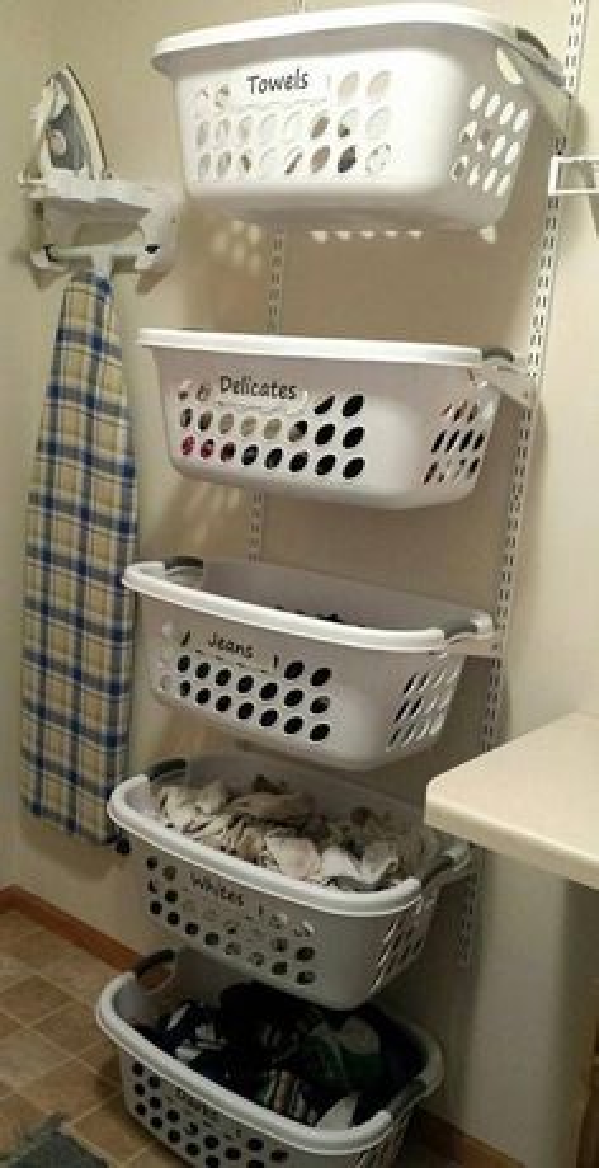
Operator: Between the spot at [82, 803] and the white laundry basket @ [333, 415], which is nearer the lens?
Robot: The white laundry basket @ [333, 415], by the look of it.
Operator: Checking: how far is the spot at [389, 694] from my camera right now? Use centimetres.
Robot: It's about 251.5 centimetres away.
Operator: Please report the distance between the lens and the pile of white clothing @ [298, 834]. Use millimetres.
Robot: Depth: 2774 millimetres.
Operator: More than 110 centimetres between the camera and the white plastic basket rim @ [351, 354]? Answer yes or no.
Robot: yes
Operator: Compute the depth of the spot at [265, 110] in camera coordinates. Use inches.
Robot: Maybe 97.8 inches.
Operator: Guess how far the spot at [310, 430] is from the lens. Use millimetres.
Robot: 2526 millimetres or so.
